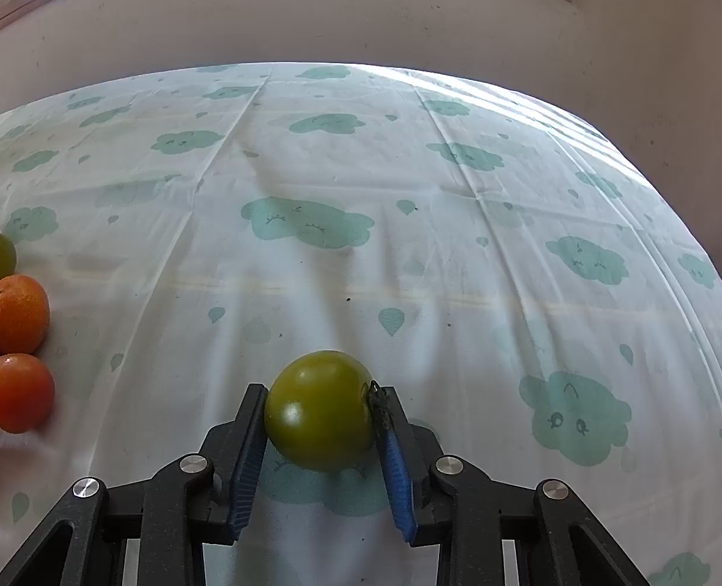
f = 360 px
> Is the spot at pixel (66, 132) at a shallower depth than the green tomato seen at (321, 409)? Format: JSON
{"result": false}
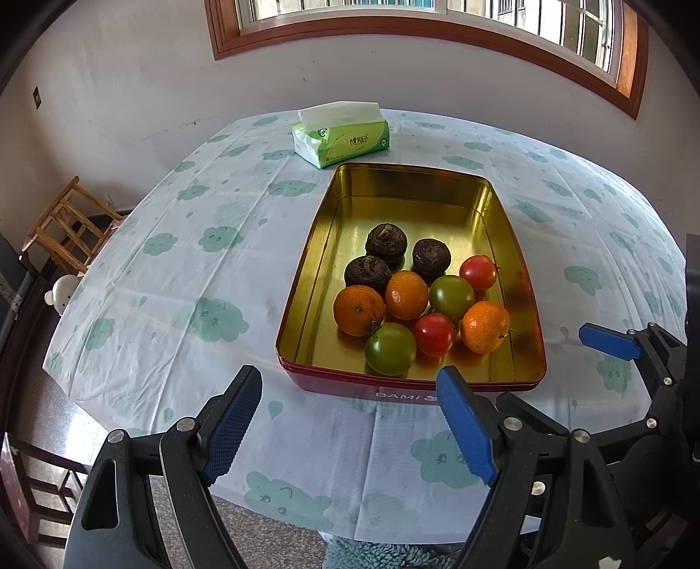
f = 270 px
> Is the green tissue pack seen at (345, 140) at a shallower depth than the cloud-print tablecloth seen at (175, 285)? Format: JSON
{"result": false}
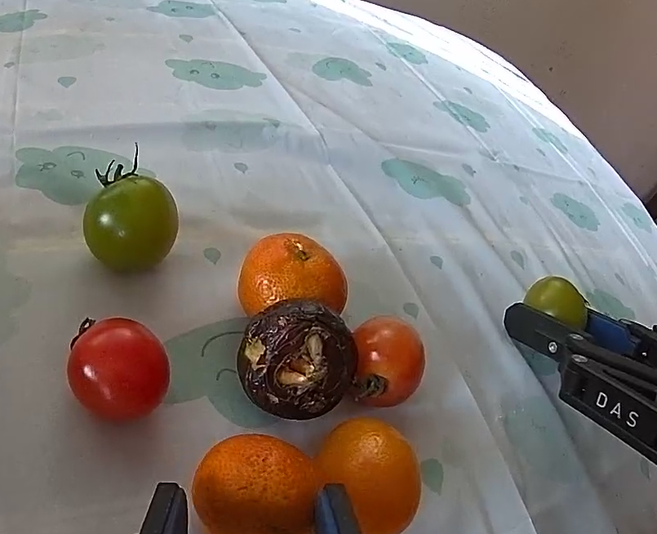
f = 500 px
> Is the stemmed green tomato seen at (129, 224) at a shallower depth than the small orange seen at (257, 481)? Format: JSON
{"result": false}
